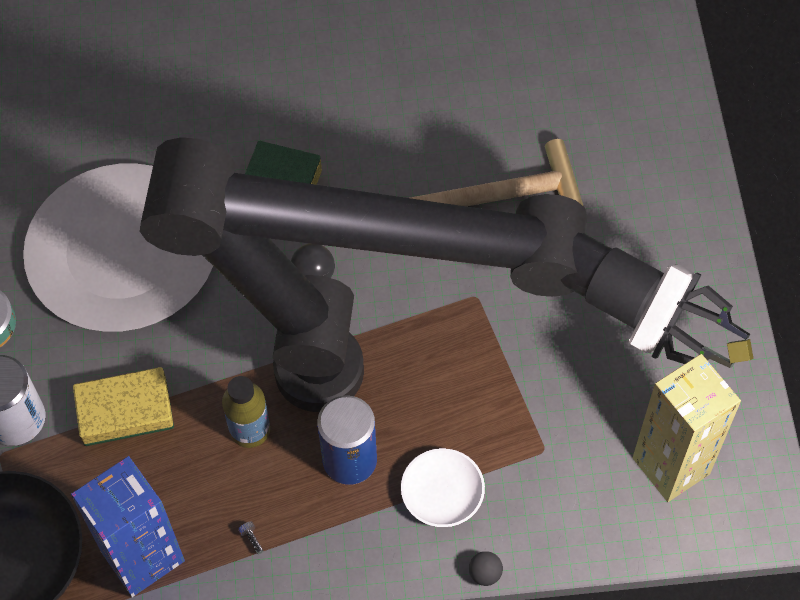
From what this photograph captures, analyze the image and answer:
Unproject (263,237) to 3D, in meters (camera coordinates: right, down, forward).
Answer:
(-0.145, -0.066, 1.730)

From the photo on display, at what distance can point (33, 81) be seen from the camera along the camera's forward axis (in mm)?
2247

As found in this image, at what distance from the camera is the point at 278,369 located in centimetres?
199.7

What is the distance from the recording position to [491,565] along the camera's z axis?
1874mm

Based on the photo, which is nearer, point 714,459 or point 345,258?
point 714,459

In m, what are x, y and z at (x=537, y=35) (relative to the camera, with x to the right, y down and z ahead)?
(0.192, -0.370, 2.274)

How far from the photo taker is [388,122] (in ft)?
7.247

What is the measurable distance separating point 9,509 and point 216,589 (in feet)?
0.883

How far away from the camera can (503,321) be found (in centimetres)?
206.5

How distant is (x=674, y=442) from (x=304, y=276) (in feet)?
1.502

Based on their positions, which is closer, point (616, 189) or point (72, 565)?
point (72, 565)

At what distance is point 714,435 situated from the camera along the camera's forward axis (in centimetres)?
182.5

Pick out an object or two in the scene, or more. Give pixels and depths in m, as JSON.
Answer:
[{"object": "sponge", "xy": [284, 163], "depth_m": 2.136}, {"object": "bolt", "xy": [251, 536], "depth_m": 1.920}]

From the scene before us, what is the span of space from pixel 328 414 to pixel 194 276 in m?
0.322

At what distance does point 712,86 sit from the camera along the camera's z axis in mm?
2231

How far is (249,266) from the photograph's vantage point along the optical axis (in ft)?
5.752

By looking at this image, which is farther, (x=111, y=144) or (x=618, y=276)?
(x=111, y=144)

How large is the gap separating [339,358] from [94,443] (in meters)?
0.338
